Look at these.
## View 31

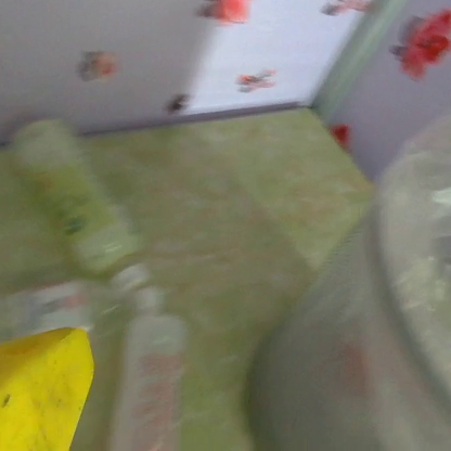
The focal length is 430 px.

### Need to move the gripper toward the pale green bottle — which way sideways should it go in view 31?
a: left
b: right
a

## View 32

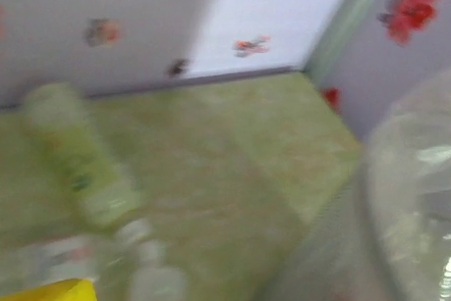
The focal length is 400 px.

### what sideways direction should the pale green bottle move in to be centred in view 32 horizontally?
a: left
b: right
b

